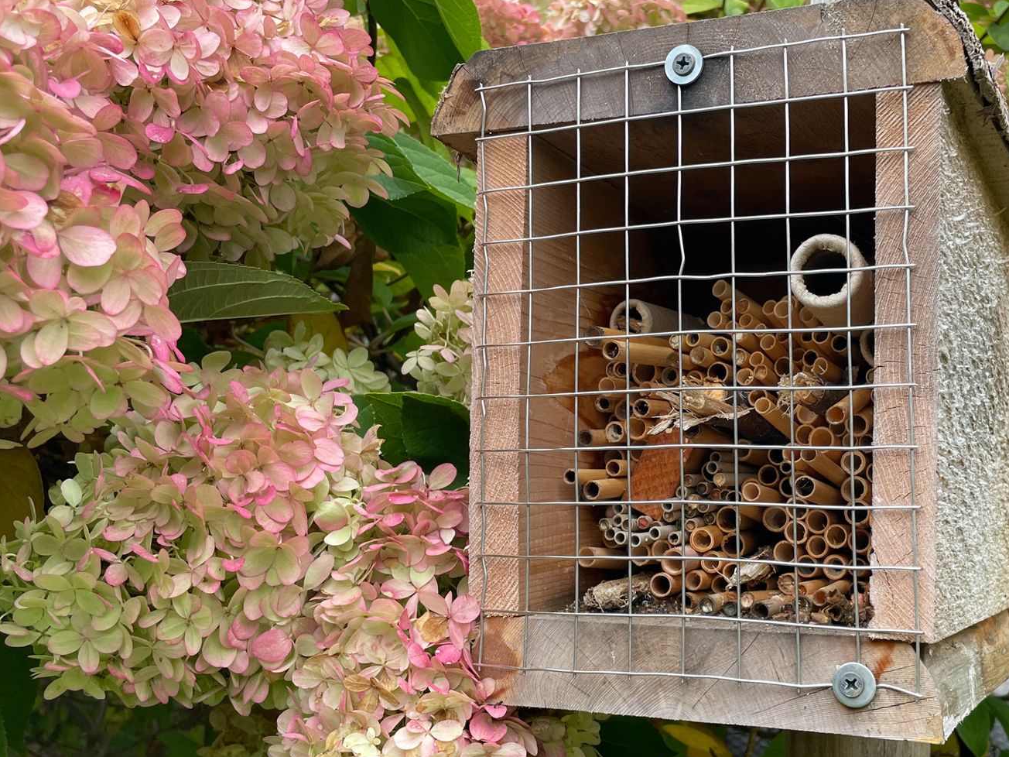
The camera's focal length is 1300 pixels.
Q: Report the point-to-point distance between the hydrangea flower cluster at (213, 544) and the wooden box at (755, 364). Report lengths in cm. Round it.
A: 15 cm
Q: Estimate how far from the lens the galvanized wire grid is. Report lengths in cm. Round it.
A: 36 cm
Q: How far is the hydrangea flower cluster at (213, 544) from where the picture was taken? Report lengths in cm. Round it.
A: 32 cm
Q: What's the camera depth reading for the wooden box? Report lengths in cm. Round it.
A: 35 cm
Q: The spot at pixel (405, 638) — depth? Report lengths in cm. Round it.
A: 33 cm
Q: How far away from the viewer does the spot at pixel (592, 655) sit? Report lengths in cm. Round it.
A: 33 cm
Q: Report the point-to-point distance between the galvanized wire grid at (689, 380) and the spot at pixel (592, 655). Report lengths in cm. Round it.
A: 8 cm
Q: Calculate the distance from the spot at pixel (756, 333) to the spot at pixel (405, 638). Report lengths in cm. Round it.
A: 12 cm
